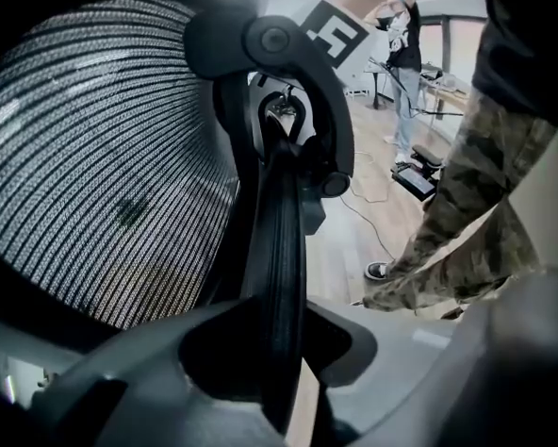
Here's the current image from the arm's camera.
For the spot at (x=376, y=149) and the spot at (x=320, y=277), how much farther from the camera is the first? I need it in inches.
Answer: around 17.5 inches
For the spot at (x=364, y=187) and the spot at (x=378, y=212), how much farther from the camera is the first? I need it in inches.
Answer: around 5.9 inches
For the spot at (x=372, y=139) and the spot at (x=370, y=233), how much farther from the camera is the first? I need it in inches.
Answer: around 20.1 inches
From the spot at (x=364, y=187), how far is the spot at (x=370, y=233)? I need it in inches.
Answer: around 17.5 inches
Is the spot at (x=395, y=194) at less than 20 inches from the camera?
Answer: no
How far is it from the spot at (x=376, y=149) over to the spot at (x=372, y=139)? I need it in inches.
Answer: around 9.5 inches
